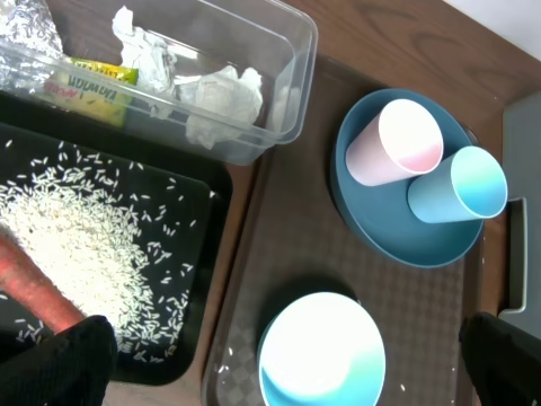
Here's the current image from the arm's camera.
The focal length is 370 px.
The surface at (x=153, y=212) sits 33.8 centimeters from the camera.
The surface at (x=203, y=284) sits 33.1 centimeters from the camera.
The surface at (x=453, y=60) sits 53.1 centimeters from the camera.
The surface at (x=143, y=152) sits 34.1 centimeters from the camera.
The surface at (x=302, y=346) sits 34.6 centimeters from the camera.
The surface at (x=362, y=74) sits 45.6 centimeters from the camera.
